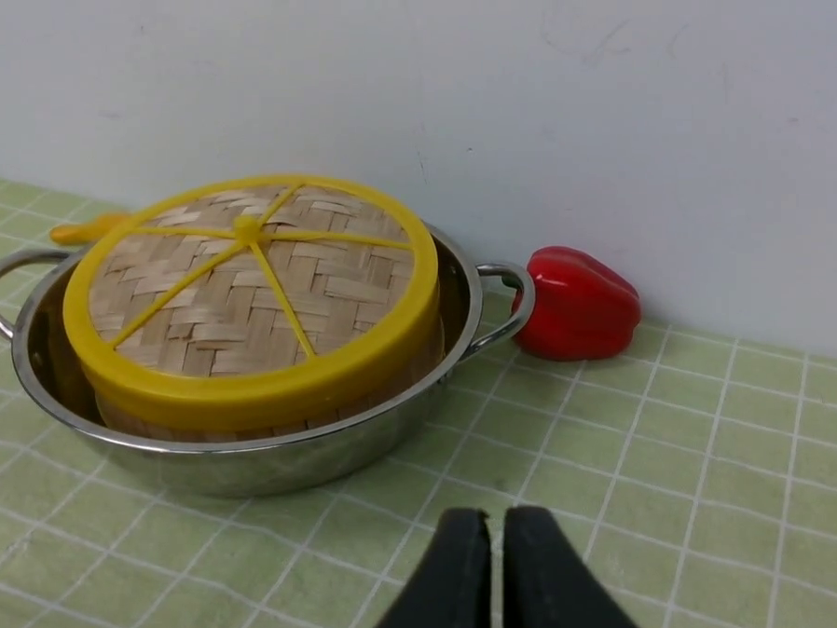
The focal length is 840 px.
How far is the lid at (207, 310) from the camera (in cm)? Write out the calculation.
True span ≈ 21.1 cm
Endpoints: (68, 334), (435, 271)
Span in pixels = √((435 − 68)² + (334 − 271)²) = 372 px
Distance = focal length × true span ÷ span in pixels = 840 × 21.1 ÷ 372 = 47.6 cm
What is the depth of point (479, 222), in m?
0.645
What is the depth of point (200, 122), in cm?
68.3
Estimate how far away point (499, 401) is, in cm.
56.1
